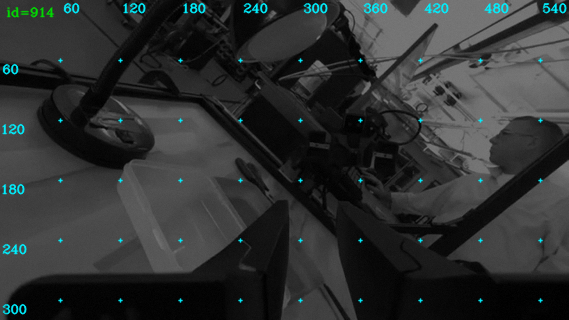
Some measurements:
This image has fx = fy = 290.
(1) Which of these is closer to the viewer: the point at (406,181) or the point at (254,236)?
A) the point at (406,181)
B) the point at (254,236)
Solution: B
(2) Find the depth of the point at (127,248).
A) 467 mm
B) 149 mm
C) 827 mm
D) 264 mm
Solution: D
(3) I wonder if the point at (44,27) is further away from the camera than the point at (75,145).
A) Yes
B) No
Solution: A
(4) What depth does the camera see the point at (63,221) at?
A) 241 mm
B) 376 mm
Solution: A
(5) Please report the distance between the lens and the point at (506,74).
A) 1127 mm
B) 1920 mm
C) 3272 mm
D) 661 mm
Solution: C
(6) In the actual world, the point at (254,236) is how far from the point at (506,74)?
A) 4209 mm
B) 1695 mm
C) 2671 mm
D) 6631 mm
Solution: A
